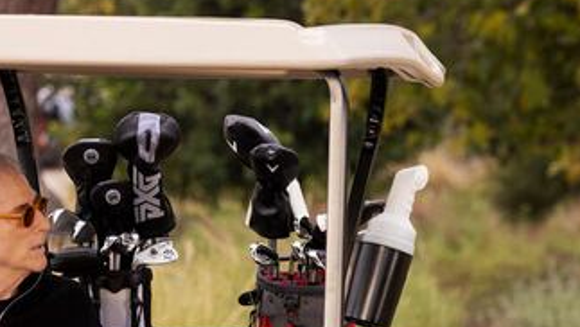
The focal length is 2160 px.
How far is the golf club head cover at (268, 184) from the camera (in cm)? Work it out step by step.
Opposite edges: (244, 115), (277, 241)
True span ≈ 34.5 cm
Span in pixels = √((277 − 244)² + (241 − 115)²) = 130 px
Distance from the camera = focal length × true span / span in pixels = 2160 × 34.5 / 130 = 573.2 cm
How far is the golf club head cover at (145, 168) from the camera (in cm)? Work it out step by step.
Opposite edges: (147, 112), (147, 239)
True span ≈ 33.7 cm
Span in pixels = 239 − 112 = 127 px
Distance from the camera = focal length × true span / span in pixels = 2160 × 33.7 / 127 = 573.2 cm
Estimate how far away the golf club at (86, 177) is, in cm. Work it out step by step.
Opposite edges: (86, 138), (86, 215)
True span ≈ 20.5 cm
Span in pixels = 215 − 138 = 77 px
Distance from the camera = focal length × true span / span in pixels = 2160 × 20.5 / 77 = 575.1 cm
